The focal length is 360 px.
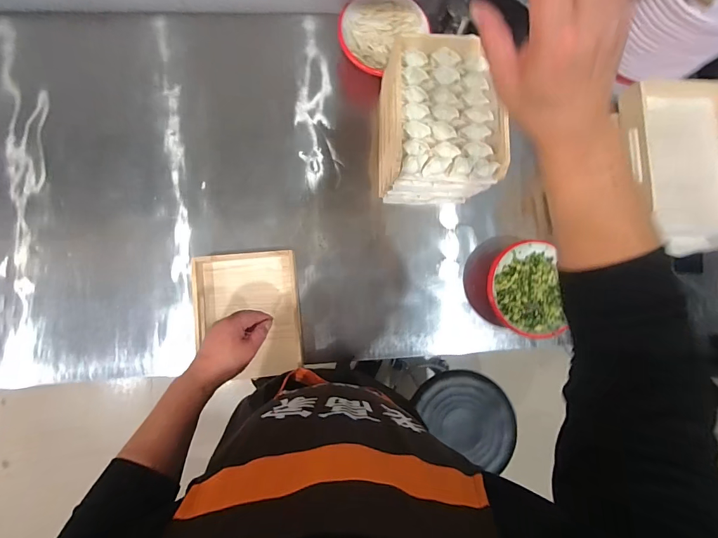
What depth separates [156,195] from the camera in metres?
0.796

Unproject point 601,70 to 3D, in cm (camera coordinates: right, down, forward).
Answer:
(17.9, -14.7, 26.9)

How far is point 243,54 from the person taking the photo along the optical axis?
1034 millimetres

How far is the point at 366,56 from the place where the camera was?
78.4 centimetres

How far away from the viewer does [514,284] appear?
754mm

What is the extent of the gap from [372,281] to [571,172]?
514 mm

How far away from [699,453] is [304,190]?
27.05 inches

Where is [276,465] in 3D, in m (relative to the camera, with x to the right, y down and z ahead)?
(-0.076, 0.180, 0.333)

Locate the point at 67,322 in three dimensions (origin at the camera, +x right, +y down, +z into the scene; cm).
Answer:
(-58.6, 10.8, 73.0)

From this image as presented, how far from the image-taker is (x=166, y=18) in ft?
3.367

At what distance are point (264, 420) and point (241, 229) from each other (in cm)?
43.9

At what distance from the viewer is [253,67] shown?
1.046 metres

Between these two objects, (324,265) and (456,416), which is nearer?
(324,265)

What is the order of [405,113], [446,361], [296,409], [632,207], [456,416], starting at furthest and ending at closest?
[446,361], [456,416], [405,113], [296,409], [632,207]

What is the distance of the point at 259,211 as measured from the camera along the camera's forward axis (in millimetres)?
770

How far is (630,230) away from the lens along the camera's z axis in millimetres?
316

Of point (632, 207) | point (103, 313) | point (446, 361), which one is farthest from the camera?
point (446, 361)

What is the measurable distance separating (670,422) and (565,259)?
0.154 m

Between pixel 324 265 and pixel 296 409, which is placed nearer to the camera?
pixel 296 409

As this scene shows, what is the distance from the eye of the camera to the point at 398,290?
0.786m

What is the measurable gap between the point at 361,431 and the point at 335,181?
533mm

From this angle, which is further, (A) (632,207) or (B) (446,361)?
(B) (446,361)

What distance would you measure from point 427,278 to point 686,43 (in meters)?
0.710
